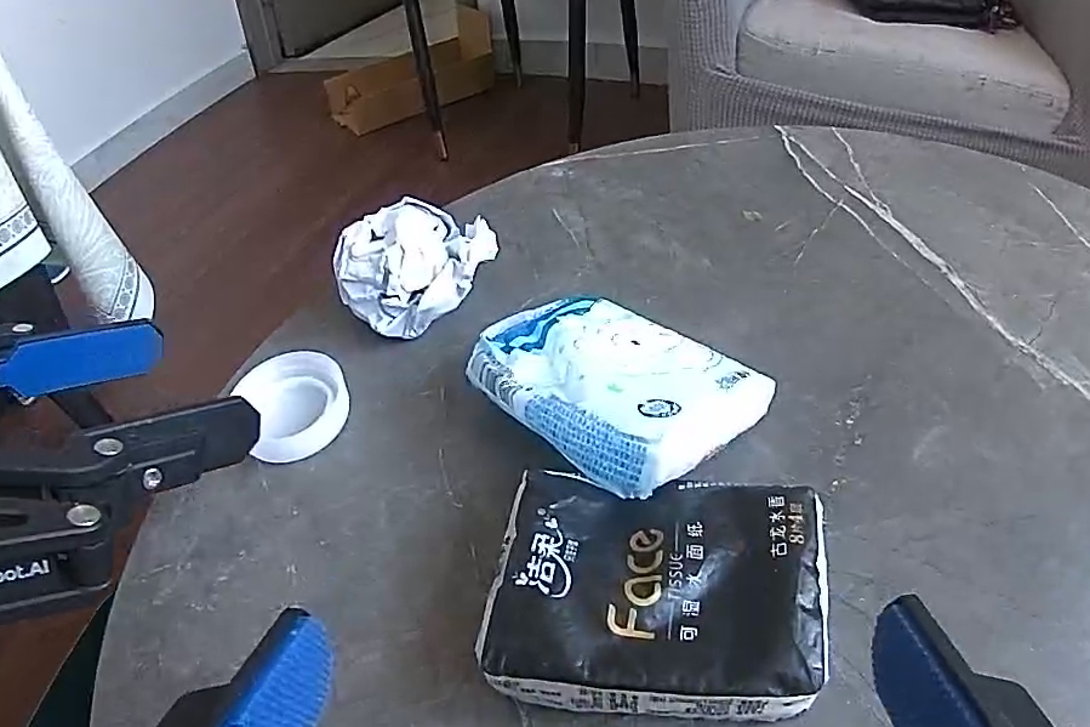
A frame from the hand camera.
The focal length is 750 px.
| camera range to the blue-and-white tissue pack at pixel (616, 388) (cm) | 19 |
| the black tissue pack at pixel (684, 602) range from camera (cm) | 15 |
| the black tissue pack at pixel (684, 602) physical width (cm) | 7 |
